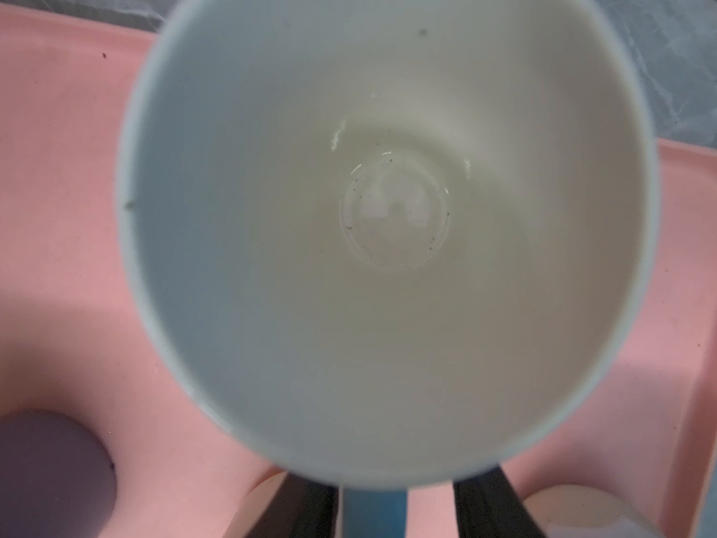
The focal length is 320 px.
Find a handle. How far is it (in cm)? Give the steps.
Position in the image: (373, 511)
Edge pixels: (343, 513), (406, 513)
Apparent size = 406 - 343 = 63 px
True size ≈ 1.3 cm
Distance from the camera = focal length · true size / apparent size = 320 · 1.3 / 63 = 6.6 cm
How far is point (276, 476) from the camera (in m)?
0.158
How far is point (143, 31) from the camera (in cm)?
14.7
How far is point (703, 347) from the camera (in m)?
0.159
